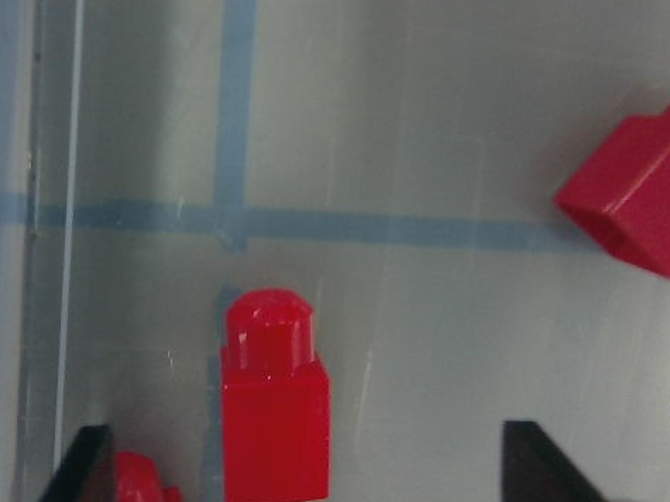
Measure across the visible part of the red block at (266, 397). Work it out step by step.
Actual span ≈ 3.0 cm
Opposite edges: (222, 397), (329, 397)
Span in the image = 329 - 222 = 107 px
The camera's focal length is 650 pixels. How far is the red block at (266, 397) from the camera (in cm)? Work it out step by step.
Depth = focal length * actual span / span in the image = 650 * 3.0 / 107 = 18.2 cm
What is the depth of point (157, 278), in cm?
21.1
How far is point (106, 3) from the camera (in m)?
0.196
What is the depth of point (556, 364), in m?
0.228
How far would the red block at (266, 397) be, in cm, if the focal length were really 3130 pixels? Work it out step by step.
Depth = focal length * actual span / span in the image = 3130 * 3.0 / 107 = 87.8 cm
